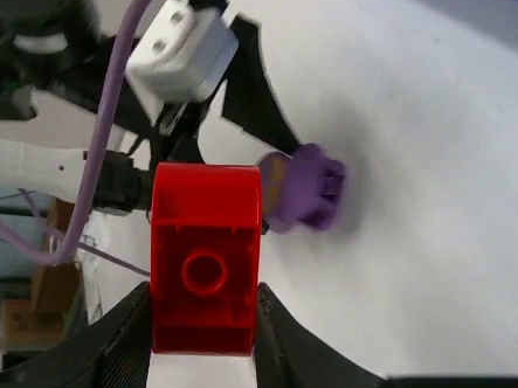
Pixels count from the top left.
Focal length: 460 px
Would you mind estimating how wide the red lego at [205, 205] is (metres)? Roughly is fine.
Roughly 0.03 m
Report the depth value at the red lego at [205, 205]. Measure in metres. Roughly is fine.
Roughly 0.13 m
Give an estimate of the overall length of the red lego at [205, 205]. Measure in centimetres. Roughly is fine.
Roughly 6 cm
